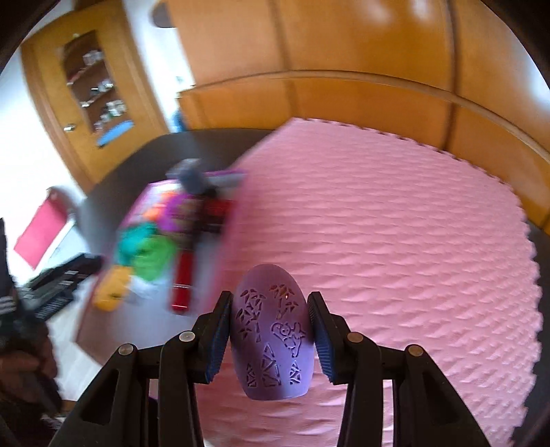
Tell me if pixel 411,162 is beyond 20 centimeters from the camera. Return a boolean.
True

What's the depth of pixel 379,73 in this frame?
27.6 centimeters.

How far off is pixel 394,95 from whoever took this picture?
29.6 centimeters.

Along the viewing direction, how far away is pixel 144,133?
150.0 centimeters.

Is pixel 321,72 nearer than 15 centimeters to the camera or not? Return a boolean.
False

